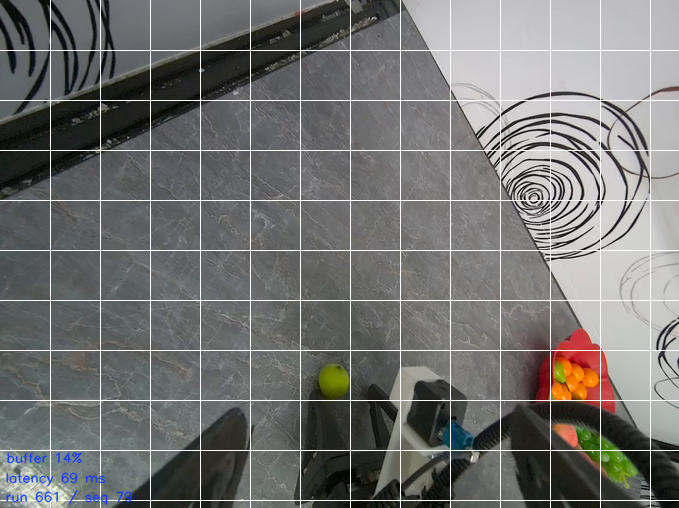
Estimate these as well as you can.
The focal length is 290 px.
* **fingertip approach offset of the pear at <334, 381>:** 134 millimeters.
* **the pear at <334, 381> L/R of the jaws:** Left.
